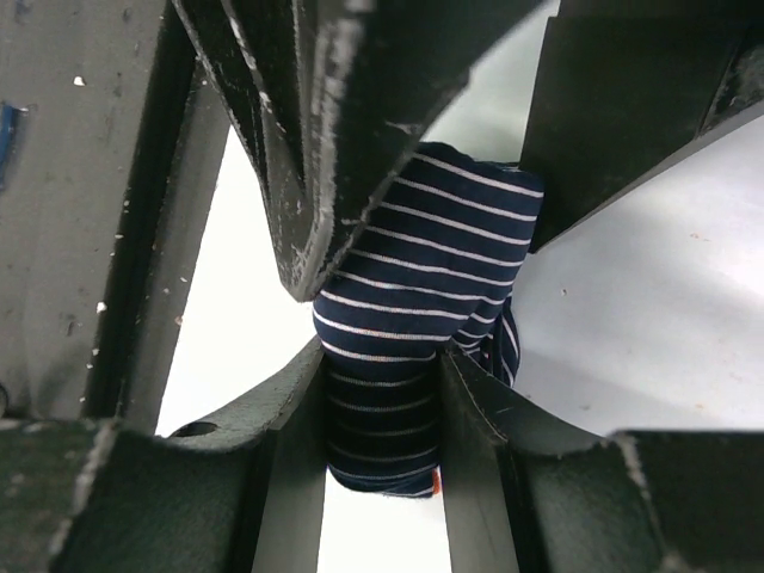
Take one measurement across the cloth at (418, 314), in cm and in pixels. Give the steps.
Real span ≈ 9.7 cm
Edges: (393, 494), (442, 144)
Span in pixels = √((442 - 393)² + (494 - 144)²) = 353 px
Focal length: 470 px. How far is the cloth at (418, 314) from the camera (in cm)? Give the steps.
Distance from the camera = focal length · real span / span in pixels = 470 · 9.7 / 353 = 12.9 cm
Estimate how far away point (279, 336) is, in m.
0.181
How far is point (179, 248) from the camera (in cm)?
19.9
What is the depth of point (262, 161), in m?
0.099
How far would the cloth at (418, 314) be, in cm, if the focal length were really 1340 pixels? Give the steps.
Distance from the camera = focal length · real span / span in pixels = 1340 · 9.7 / 353 = 36.8 cm
